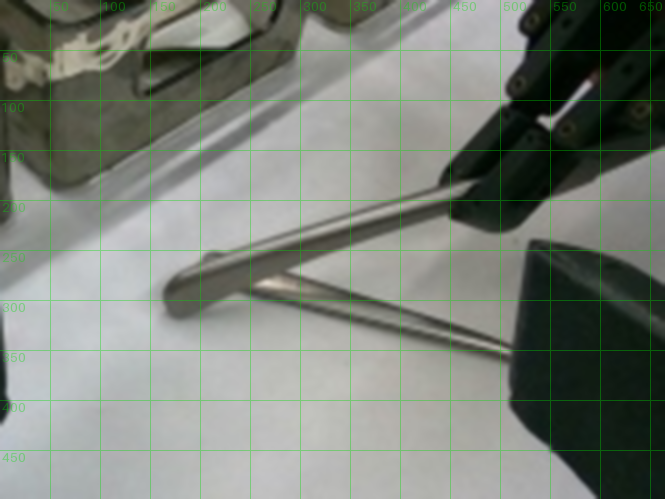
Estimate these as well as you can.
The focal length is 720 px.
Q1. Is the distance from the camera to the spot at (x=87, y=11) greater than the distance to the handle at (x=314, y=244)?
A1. yes

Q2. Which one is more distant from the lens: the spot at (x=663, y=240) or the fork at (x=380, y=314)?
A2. the spot at (x=663, y=240)

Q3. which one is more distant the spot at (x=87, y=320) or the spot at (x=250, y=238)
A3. the spot at (x=250, y=238)

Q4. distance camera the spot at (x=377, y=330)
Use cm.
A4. approx. 26.6 centimeters

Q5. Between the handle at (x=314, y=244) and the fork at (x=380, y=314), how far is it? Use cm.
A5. approx. 4.0 centimeters

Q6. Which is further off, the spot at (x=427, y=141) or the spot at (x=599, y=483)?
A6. the spot at (x=427, y=141)

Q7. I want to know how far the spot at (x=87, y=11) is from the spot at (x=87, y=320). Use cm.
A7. approx. 17.5 centimeters

